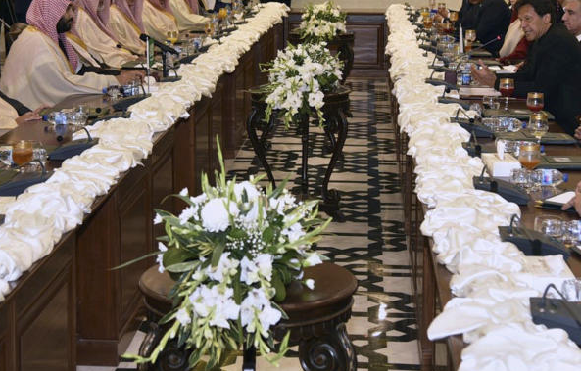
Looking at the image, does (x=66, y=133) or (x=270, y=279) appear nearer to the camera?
(x=270, y=279)

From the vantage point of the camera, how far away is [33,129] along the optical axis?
4.63 meters

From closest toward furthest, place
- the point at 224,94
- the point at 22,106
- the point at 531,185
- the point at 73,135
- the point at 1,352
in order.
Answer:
the point at 1,352 → the point at 531,185 → the point at 73,135 → the point at 22,106 → the point at 224,94

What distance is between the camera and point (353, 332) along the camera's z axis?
479 cm

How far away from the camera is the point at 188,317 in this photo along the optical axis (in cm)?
243

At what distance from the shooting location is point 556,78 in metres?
6.00

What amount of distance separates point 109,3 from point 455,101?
150 inches

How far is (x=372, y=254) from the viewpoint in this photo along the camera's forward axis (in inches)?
236

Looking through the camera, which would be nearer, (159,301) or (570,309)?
(570,309)

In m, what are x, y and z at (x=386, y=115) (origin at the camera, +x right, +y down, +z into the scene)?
(0.99, -0.73, 11.01)

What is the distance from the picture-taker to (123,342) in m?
4.46

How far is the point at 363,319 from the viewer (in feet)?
16.3

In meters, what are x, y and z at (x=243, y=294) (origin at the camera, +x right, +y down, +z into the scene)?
(-0.11, 0.25, 2.49)

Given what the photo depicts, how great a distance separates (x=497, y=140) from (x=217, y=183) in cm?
200

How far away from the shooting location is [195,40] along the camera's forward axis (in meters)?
8.13

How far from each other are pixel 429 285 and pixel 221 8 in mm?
8644

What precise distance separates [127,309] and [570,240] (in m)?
2.22

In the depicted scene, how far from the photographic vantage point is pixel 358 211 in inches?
275

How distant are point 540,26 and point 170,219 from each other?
14.2ft

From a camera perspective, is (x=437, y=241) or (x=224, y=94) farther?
(x=224, y=94)

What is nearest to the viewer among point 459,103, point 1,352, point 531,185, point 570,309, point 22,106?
point 570,309

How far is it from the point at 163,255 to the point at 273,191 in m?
0.32

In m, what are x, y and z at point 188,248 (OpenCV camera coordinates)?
(-0.24, 0.15, 2.55)
